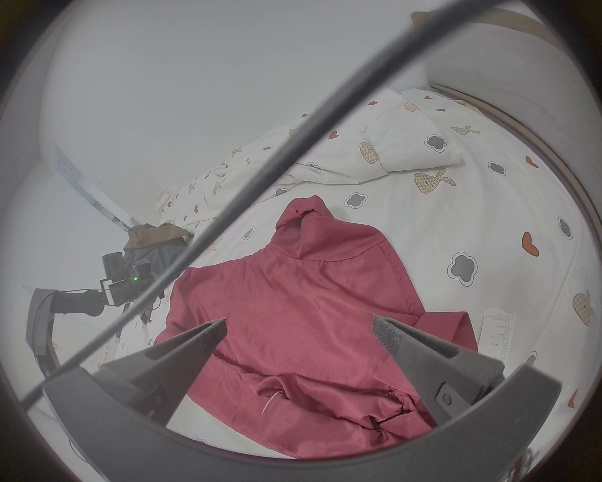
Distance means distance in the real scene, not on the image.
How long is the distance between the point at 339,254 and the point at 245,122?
92.3 cm

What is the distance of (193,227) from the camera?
0.700 metres

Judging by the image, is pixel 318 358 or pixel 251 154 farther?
pixel 251 154

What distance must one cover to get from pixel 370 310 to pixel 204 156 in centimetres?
122.4

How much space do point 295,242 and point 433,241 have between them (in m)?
0.229

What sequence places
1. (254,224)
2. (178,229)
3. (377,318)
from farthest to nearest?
(178,229) > (254,224) > (377,318)

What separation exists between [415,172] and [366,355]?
0.344 metres

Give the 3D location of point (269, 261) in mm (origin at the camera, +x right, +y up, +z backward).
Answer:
(-61, -39, -315)

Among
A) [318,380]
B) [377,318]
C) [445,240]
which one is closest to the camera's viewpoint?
[377,318]

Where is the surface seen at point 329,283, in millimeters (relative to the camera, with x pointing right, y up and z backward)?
(44, -63, -242)

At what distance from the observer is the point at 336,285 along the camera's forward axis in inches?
9.36

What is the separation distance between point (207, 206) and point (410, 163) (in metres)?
0.786

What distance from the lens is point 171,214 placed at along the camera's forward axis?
90.6 cm

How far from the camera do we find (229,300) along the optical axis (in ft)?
1.037

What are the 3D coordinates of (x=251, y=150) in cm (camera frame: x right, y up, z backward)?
(-24.5, 45.7, -73.2)

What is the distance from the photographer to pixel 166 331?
1.081 ft

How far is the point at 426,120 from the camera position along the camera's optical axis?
0.833ft

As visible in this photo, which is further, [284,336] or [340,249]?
[340,249]

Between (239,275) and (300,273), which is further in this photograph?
(239,275)

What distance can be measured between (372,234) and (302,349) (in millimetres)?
196

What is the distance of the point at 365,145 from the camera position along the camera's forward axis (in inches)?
11.70

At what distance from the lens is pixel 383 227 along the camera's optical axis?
258 millimetres

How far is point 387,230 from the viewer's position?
0.252 m
